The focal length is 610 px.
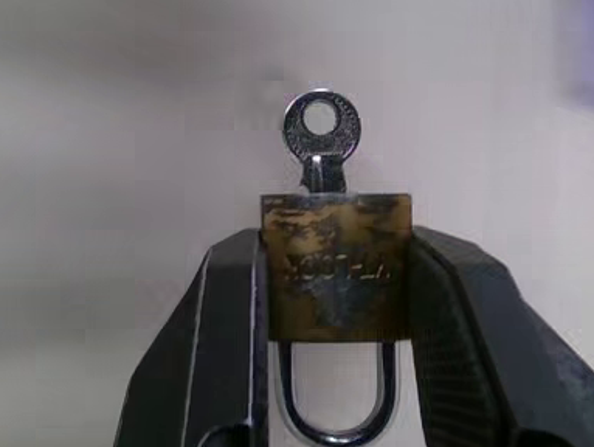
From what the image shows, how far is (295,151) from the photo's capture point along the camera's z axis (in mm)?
101

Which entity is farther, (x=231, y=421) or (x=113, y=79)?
(x=113, y=79)

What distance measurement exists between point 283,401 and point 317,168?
38mm

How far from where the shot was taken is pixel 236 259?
85mm

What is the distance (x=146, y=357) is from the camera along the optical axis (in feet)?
0.222

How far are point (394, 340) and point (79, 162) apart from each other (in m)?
0.057

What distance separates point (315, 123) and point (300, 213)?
0.055 ft

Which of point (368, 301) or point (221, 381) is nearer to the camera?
point (221, 381)

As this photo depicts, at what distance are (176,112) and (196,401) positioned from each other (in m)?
0.058

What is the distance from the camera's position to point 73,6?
0.095m

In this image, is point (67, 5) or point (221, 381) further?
point (67, 5)

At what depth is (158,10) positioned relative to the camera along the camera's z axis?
0.104 metres

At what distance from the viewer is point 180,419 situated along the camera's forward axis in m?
0.061

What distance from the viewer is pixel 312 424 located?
101 mm

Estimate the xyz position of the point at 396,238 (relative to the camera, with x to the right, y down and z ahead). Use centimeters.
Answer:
(1.5, 0.2, 9.4)

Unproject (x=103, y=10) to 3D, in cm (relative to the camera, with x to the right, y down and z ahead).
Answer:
(-3.2, -3.6, 9.8)

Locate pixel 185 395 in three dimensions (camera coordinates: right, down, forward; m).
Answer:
(-0.012, 0.018, 0.063)

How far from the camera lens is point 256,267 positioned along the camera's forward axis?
83 mm

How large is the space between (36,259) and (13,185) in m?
0.012

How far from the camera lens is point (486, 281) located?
0.251ft

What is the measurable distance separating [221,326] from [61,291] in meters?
0.035
